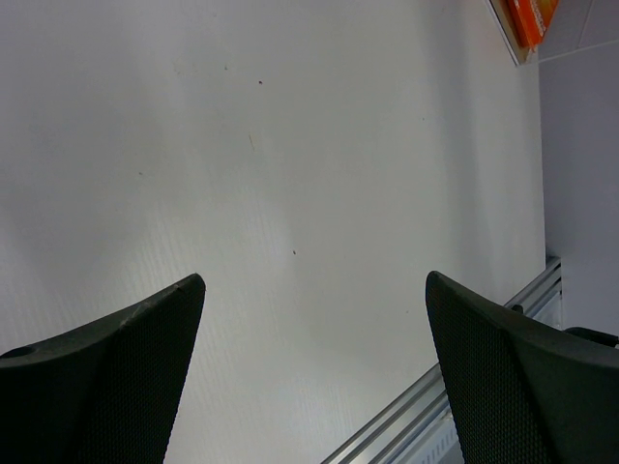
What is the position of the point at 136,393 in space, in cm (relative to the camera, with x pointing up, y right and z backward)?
(-4.0, -4.5, -9.4)

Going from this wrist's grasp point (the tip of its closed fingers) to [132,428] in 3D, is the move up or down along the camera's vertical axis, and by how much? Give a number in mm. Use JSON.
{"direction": "down", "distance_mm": 29}

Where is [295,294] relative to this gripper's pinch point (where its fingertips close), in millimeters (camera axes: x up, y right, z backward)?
(-33, -15, -174)

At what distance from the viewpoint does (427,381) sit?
1.530 feet

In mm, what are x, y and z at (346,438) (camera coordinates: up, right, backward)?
(-206, 32, -378)

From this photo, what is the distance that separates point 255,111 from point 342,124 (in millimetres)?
92

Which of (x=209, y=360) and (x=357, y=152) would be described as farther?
(x=357, y=152)

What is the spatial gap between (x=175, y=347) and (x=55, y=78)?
0.586ft

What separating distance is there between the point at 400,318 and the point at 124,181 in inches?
12.32

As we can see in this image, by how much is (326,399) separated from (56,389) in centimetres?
32.4

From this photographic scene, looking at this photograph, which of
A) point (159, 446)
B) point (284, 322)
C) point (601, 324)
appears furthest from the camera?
point (601, 324)

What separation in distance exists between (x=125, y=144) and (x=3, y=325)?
0.389ft

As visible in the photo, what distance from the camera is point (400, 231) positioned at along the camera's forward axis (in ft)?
1.351

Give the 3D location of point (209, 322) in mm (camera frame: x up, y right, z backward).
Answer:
(-64, -77, -274)

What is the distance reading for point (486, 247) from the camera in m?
0.544

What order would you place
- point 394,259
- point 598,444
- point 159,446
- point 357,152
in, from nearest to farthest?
point 598,444
point 159,446
point 357,152
point 394,259

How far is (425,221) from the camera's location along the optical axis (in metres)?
0.440

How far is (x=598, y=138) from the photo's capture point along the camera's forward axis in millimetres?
646

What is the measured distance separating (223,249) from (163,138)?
8.7cm

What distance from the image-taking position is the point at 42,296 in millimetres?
208

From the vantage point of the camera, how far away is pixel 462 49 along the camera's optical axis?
47.0cm

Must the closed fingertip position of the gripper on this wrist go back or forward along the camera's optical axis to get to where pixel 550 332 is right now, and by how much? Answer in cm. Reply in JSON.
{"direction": "back", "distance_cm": 6.2}

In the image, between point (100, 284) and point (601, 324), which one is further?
point (601, 324)

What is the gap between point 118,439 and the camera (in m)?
0.085

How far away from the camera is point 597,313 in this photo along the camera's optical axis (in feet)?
2.400

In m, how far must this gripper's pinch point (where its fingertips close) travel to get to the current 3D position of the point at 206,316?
0.151

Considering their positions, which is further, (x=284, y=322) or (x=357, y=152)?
(x=357, y=152)
